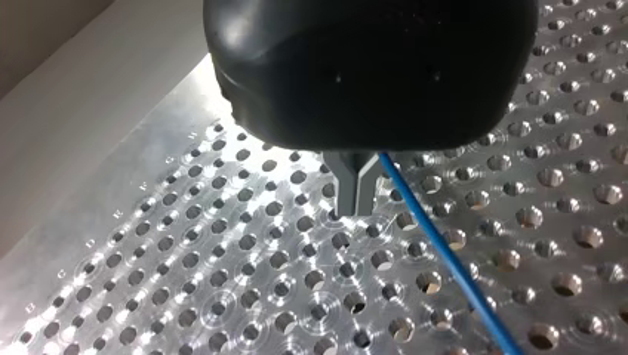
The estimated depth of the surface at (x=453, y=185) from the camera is 18.8 cm.
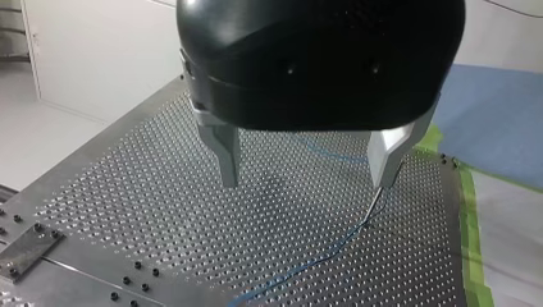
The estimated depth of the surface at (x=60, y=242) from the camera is 60.4 cm.
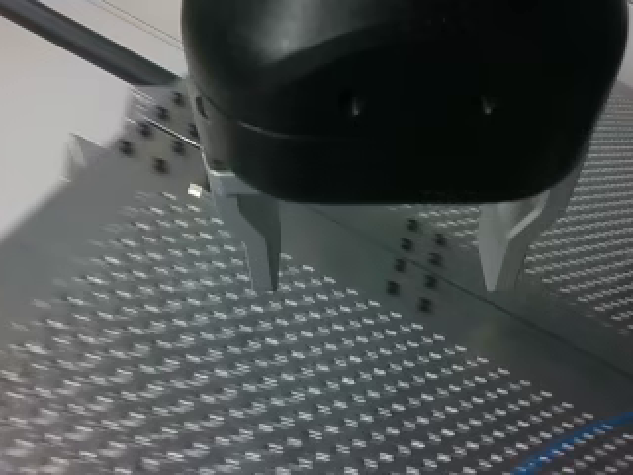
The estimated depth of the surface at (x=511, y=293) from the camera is 54.6 cm.
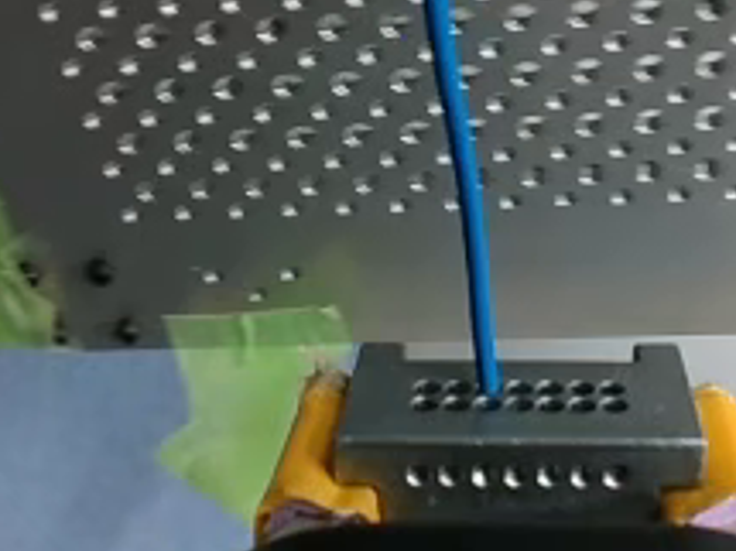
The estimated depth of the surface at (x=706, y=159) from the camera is 34.2 cm.
